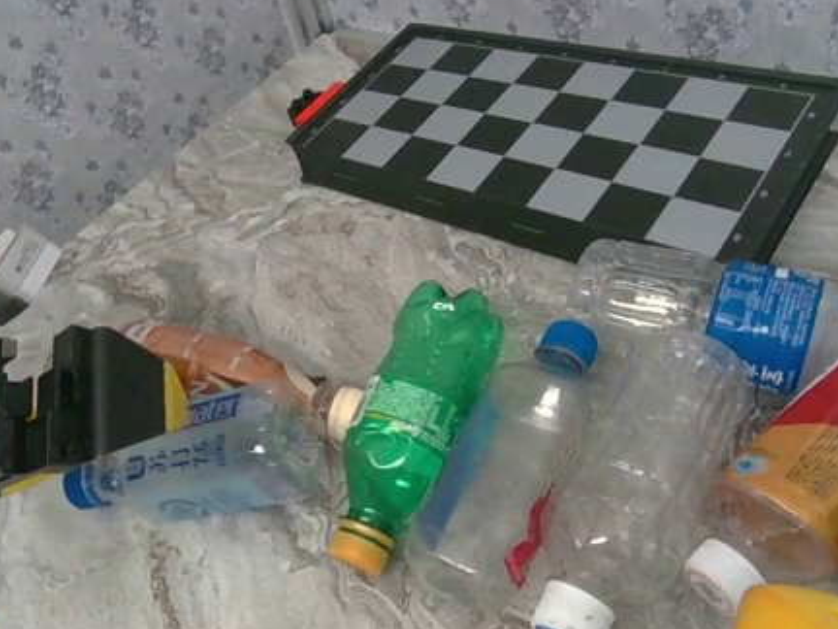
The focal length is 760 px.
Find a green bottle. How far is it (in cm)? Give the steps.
Pixel: (423, 389)
Edge pixels: (337, 557), (470, 291)
Span in pixels = √((470 - 337)² + (557 - 291)²) = 297 px
True span ≈ 16.0 cm
Distance from the camera = focal length × true span / span in pixels = 760 × 16.0 / 297 = 40.9 cm
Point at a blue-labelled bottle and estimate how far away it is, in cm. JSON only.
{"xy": [247, 453], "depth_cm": 39.9}
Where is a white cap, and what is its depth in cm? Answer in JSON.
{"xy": [571, 618], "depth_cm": 31.5}
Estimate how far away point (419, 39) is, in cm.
65.9
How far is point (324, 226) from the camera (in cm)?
59.3
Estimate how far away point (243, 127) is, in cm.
72.0
